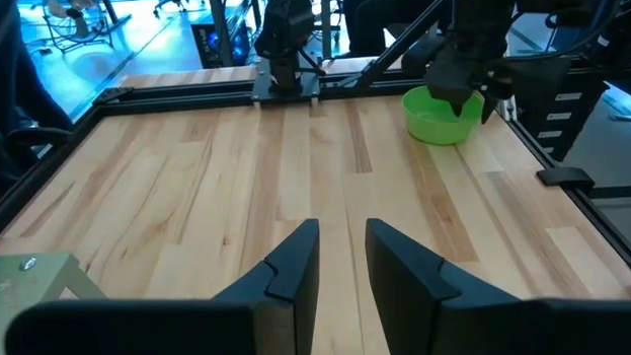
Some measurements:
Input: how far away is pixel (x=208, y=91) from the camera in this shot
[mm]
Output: 663mm
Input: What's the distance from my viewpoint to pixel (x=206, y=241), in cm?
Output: 38.7cm
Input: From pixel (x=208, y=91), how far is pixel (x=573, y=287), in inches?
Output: 25.5in
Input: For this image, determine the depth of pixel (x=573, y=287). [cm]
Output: 31.4cm
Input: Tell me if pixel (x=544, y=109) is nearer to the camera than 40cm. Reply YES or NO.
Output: NO
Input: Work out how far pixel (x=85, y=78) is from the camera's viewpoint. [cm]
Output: 301.8cm
